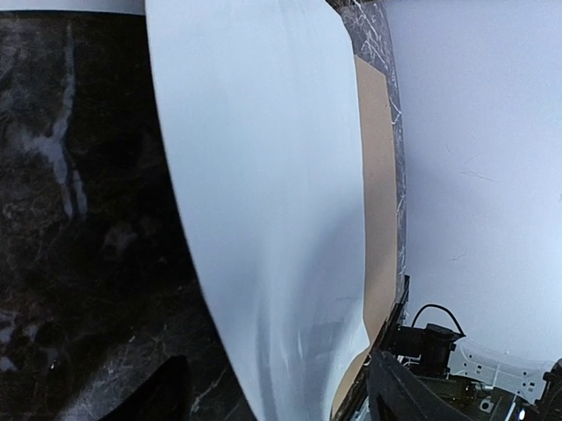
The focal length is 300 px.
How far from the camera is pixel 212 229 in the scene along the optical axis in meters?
0.14

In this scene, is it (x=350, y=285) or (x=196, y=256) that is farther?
(x=350, y=285)

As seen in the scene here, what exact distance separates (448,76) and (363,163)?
0.44 metres

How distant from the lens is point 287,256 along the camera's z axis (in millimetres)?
200

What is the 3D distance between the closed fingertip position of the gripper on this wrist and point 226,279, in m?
0.07

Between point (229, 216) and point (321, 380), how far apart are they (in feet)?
0.69

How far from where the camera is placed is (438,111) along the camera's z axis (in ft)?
1.94

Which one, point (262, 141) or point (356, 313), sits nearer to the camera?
point (262, 141)

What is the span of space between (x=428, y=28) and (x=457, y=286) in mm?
635

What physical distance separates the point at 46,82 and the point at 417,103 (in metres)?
0.71

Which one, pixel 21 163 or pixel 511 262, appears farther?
pixel 511 262

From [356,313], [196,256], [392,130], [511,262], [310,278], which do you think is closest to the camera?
[196,256]

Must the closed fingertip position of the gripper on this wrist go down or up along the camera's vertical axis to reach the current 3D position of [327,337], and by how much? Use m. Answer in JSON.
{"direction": "down", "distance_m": 0.065}

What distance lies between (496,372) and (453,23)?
0.72 m

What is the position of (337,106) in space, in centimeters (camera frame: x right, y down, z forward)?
(6.0, -9.8, 26.6)

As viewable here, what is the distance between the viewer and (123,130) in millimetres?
101

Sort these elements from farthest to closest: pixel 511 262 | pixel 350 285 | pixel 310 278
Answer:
pixel 511 262, pixel 350 285, pixel 310 278

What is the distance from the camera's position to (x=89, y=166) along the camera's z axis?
9.0 cm

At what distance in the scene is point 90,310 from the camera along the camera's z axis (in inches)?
3.59

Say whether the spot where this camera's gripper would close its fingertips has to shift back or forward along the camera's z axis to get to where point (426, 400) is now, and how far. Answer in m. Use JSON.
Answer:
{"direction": "back", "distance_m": 0.018}

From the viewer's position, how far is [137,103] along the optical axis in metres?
0.10

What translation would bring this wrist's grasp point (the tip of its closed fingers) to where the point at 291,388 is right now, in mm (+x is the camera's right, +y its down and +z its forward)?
(12, 87, 120)

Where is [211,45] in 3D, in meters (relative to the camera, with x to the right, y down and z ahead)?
(-0.031, -0.082, 0.131)

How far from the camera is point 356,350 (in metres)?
0.36

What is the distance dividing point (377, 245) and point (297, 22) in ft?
1.00

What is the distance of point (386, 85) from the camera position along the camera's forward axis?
0.45 metres

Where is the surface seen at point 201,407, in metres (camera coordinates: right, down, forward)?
(-0.039, 0.105, 0.135)
